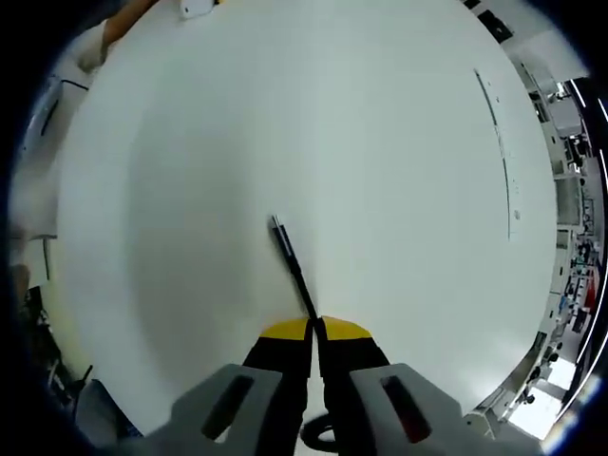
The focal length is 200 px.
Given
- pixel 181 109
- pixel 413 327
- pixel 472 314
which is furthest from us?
pixel 472 314

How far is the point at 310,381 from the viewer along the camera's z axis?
12.8cm

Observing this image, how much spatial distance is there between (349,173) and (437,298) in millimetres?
135

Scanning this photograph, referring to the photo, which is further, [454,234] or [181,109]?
[454,234]

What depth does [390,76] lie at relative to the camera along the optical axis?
13.5 cm

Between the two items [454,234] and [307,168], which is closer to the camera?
[307,168]

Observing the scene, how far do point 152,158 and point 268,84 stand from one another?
99 millimetres

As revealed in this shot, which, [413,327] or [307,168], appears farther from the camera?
[413,327]

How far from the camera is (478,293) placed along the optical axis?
6.59 inches

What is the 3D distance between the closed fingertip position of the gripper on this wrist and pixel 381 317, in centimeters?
4.2

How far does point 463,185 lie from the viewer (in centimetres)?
15.4

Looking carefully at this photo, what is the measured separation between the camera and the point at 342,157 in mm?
127

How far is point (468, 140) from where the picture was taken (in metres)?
0.158

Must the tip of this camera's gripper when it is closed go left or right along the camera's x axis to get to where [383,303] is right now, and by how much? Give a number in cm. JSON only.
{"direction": "right", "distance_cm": 3.9}

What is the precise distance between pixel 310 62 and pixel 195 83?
0.093m

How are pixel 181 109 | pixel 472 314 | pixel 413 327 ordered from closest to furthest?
pixel 181 109 → pixel 413 327 → pixel 472 314

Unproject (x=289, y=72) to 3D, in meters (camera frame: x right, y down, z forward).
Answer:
(-0.020, -0.121, 0.117)

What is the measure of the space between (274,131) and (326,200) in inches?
2.26

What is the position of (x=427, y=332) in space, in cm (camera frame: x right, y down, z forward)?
(10.5, 9.6, 15.1)

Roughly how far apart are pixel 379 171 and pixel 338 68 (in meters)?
0.096

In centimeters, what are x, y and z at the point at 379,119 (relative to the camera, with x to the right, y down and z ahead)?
(4.9, -8.7, 13.3)

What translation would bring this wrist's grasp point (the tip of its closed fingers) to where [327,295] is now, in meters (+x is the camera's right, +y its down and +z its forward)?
(-0.004, -0.013, 0.001)

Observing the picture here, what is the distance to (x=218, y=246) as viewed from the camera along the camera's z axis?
0.113 metres

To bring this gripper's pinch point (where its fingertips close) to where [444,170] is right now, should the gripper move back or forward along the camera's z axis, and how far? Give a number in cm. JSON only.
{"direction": "forward", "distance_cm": 2.0}

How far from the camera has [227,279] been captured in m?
0.114

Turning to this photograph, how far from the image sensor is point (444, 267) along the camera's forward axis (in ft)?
0.494

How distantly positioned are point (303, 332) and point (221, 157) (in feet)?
0.373
